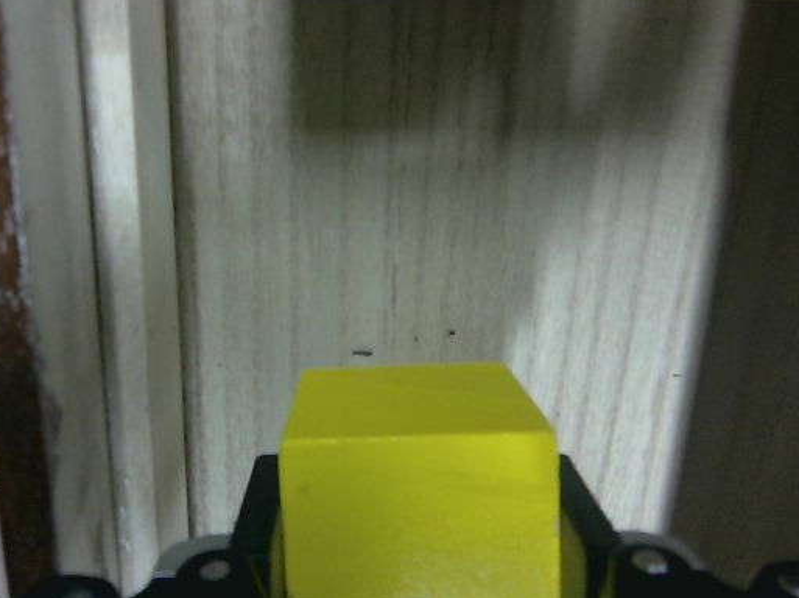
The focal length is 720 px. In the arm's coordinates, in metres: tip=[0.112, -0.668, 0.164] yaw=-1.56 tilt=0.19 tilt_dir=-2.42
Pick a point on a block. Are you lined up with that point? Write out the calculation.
Block: pixel (416, 481)
Going straight down, the gripper lands at: (410, 493)
Error right in the image ~ -0.004 m
Error up in the image ~ 0.019 m
Image right, in the arm's axes = (cos(yaw), sin(yaw)) = (cos(-1.56), sin(-1.56)) = (0.011, -1.000)
Image up, in the arm's axes = (-sin(yaw), cos(yaw)) = (1.000, 0.011)
Move = error right * image right + error up * image up = -0.004 * (0.011, -1.000) + 0.019 * (1.000, 0.011) = (0.019, 0.004) m
Target = tip + move = (0.112, -0.668) + (0.019, 0.004) = (0.131, -0.664) m
Length of the move = sqrt(0.019**2 + 0.004**2) = 0.019 m
Lined up (within 0.02 m)? 0.019 < 0.02, so yes
